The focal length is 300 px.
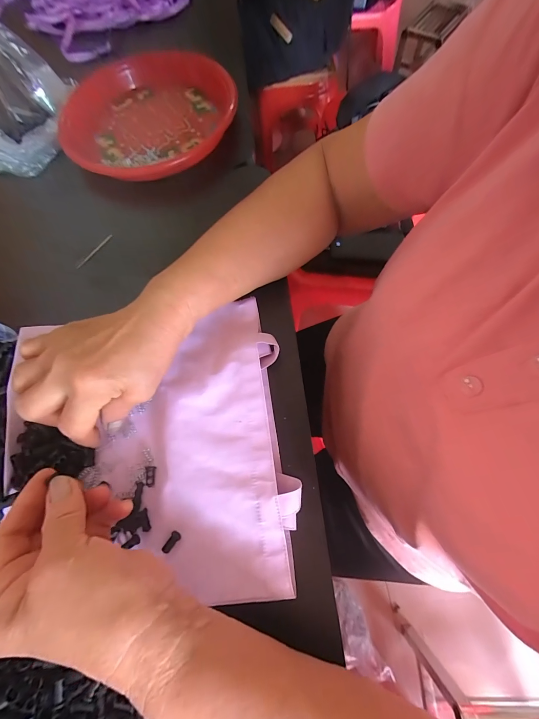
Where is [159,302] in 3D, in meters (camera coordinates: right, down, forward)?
(-0.089, -0.046, 0.242)

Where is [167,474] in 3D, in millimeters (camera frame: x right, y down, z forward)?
(-85, 96, 251)

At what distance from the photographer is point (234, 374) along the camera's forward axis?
10.59 inches

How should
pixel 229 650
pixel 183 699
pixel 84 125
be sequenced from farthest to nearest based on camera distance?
pixel 84 125 → pixel 229 650 → pixel 183 699

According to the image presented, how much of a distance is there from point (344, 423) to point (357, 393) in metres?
0.048

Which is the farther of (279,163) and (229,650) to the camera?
(279,163)

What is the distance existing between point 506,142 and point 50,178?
515 mm

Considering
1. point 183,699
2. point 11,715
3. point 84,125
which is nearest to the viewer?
point 183,699

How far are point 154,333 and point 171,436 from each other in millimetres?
91

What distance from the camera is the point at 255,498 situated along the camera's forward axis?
23.2cm

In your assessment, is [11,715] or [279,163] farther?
[279,163]

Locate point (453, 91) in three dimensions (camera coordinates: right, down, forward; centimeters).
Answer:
(11.9, -17.2, 19.3)

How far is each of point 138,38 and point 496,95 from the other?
69.0 centimetres

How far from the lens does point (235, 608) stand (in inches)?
8.73

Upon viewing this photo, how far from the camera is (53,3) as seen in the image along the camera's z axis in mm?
522

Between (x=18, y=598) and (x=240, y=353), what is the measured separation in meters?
0.206

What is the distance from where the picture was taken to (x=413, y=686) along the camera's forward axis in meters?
0.711

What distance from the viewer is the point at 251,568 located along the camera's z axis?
0.743 feet

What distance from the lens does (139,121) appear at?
16.58 inches

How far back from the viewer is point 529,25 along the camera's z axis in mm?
153

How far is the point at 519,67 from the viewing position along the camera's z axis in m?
0.160

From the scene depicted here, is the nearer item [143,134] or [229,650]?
[229,650]

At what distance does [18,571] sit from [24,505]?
41 millimetres
